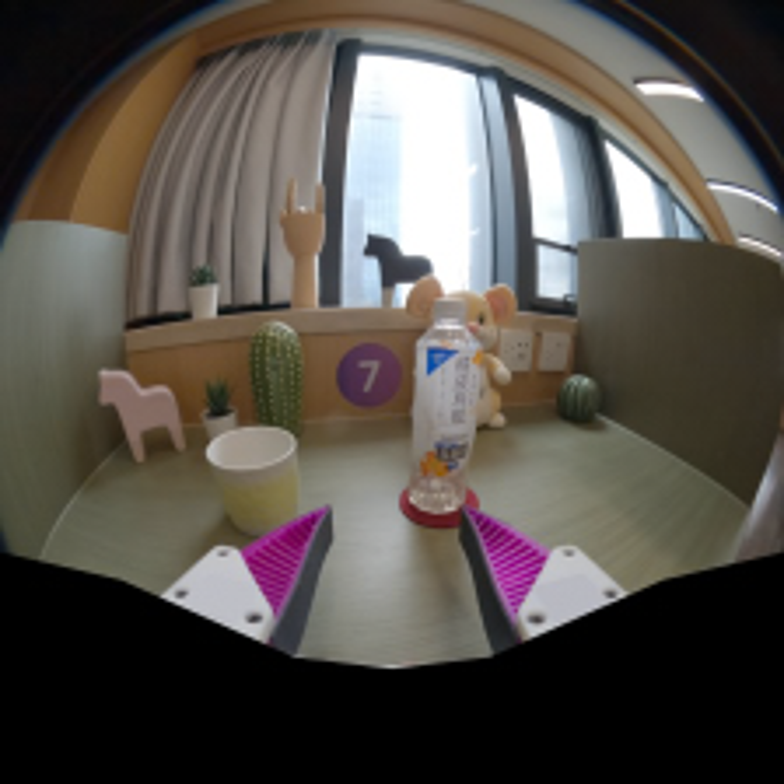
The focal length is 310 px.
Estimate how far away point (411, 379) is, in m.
0.57
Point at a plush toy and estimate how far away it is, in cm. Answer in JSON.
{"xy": [484, 313], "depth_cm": 47.4}
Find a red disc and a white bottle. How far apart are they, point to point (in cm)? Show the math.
Red disc: pixel (421, 519), depth ≈ 29.4 cm
White bottle: pixel (446, 372), depth ≈ 25.3 cm
Difference across the image ≈ 14.8 cm
Depth difference = 29.4 - 25.3 = 4.1 cm
Straight-line distance = √(difference across the image² + depth difference²) = √(14.8² + 4.1²) = 15.4 cm
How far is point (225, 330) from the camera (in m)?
0.47
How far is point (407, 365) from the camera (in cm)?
56.2
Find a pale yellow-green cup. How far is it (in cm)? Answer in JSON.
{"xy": [253, 470], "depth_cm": 23.2}
